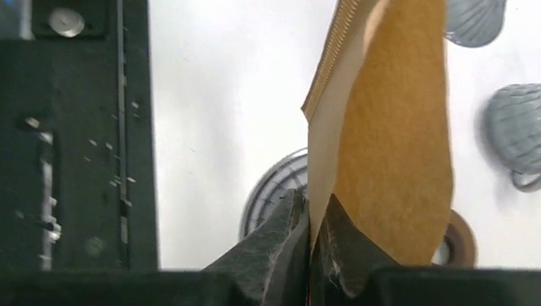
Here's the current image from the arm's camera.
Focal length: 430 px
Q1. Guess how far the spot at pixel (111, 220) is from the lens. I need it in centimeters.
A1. Approximately 42.3 cm

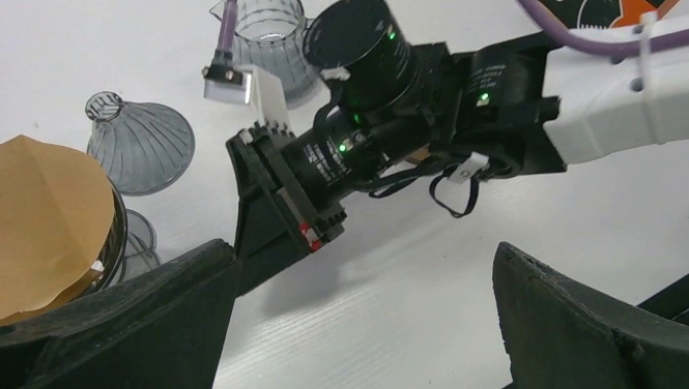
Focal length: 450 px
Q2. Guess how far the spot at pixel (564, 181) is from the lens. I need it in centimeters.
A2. Approximately 49.4 cm

